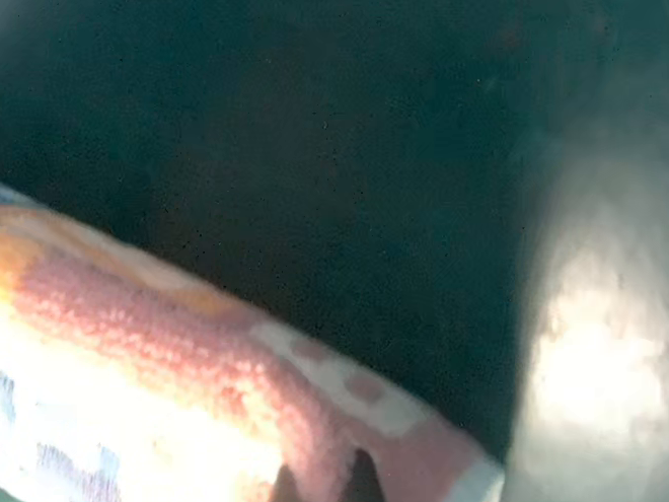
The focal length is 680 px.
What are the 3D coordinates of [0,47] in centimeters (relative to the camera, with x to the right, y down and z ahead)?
(-11.1, -6.4, 21.5)

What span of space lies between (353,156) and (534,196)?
0.044 meters

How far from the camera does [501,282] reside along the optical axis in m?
0.168

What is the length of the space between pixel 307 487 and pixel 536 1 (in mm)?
97

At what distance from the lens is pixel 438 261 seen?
174mm

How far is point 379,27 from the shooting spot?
15.2 centimetres

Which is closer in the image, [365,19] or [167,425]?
[167,425]

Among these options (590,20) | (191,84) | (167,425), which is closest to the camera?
(167,425)

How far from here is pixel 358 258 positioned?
18.4 cm

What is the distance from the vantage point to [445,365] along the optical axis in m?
0.187

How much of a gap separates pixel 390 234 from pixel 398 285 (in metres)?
0.013

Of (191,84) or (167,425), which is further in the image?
(191,84)

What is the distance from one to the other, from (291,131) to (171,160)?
0.044m

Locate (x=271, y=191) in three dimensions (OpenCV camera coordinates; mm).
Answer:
(-18, -17, 188)

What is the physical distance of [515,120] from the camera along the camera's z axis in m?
0.149

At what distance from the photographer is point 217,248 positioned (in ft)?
0.680

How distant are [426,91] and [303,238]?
0.055m

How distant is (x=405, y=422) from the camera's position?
17.4 centimetres

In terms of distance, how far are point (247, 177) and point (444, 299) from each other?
0.061m

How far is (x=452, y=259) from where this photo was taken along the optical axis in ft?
0.564

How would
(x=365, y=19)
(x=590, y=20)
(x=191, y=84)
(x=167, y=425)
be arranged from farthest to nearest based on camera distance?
(x=191, y=84) → (x=365, y=19) → (x=590, y=20) → (x=167, y=425)

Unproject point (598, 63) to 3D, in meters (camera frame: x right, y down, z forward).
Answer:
(0.053, -0.036, 0.136)
